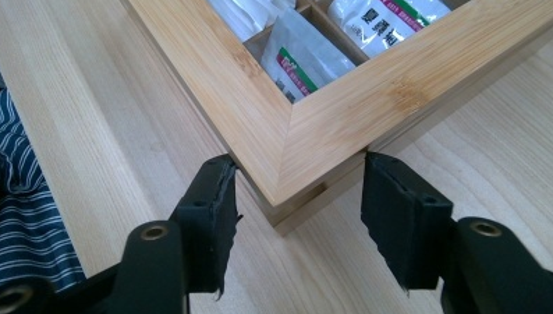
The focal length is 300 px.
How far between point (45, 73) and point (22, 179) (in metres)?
0.087

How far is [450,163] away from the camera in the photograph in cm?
19.9

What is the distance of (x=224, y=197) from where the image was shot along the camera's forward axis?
0.079 metres

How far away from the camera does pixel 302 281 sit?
7.21 inches

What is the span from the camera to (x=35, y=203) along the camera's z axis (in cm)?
22.1

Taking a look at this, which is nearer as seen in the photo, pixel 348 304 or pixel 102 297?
pixel 102 297

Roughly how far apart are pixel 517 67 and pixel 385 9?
13.6 cm

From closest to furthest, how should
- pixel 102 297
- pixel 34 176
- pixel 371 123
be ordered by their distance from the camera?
pixel 102 297, pixel 371 123, pixel 34 176

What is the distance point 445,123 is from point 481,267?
0.581 ft

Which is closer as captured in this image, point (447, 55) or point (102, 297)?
point (102, 297)

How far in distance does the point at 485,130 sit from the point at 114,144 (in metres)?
0.260

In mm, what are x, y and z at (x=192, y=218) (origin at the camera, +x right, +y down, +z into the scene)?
(-19, 14, 70)

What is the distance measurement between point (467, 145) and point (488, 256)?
17.1cm

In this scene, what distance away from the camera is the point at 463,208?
0.623 ft

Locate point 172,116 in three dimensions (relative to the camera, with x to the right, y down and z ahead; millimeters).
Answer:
(-77, -30, 222)

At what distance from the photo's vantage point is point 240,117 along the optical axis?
9.1 centimetres

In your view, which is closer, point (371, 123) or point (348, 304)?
point (371, 123)

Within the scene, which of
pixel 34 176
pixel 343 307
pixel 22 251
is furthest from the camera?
pixel 34 176

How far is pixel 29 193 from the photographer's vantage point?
22.4cm

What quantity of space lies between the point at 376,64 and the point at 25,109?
0.267 metres

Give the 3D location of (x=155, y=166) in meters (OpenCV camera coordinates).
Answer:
(-0.085, 0.007, 0.211)

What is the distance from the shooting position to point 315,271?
0.184m

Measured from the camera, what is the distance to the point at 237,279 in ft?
0.609
